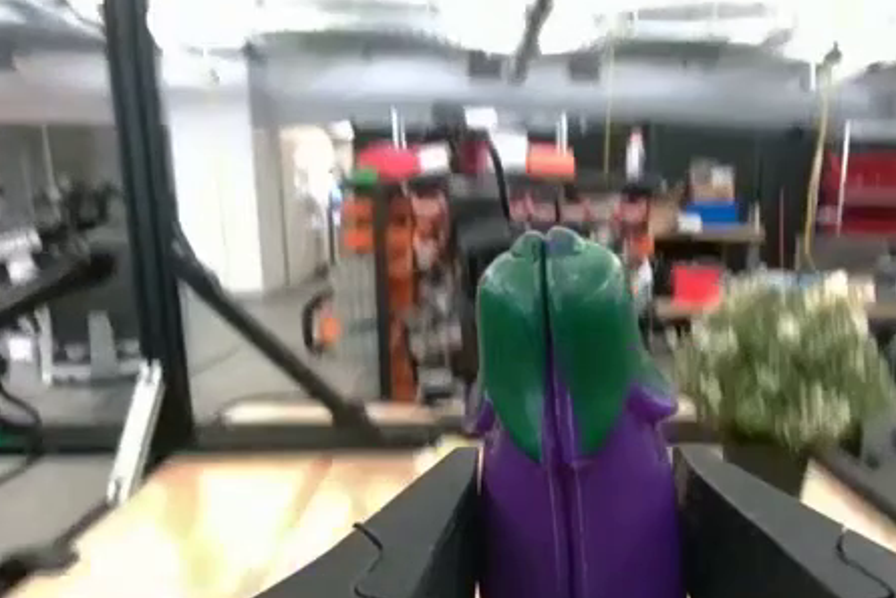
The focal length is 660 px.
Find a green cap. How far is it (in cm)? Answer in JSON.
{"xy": [594, 343], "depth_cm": 8.5}
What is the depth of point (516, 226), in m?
0.587
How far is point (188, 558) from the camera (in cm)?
52.0
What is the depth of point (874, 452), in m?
2.924
